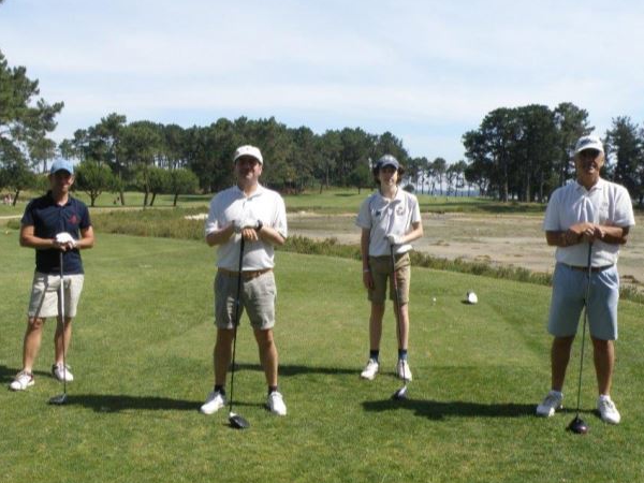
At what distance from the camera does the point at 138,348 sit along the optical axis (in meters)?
7.29

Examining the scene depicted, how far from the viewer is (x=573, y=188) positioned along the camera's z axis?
16.5ft

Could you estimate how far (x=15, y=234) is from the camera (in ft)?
82.9

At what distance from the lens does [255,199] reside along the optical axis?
5.00 m

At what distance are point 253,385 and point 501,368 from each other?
8.00 feet

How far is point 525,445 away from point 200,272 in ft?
32.6

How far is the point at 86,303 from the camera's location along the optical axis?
9854 millimetres

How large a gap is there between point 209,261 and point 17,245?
7.44 m

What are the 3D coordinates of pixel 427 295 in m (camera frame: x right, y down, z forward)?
(1.80, 0.92, 11.18)

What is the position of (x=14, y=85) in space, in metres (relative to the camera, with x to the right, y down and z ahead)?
(-25.65, -13.03, 54.43)

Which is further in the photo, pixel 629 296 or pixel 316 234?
pixel 316 234

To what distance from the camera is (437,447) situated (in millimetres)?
4495

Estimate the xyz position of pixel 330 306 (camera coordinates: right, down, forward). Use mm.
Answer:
(121, 980, 9888)

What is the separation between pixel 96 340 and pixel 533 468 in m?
5.28

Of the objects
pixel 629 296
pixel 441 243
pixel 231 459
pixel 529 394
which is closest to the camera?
pixel 231 459

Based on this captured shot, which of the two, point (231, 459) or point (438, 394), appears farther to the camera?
point (438, 394)

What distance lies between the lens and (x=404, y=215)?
20.0 ft

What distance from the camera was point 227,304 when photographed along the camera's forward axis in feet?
16.5

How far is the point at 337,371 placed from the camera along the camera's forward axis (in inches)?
251

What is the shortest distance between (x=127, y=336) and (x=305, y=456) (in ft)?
13.8

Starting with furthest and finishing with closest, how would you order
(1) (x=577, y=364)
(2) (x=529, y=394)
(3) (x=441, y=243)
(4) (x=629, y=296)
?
(3) (x=441, y=243), (4) (x=629, y=296), (1) (x=577, y=364), (2) (x=529, y=394)

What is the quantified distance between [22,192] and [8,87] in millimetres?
32232
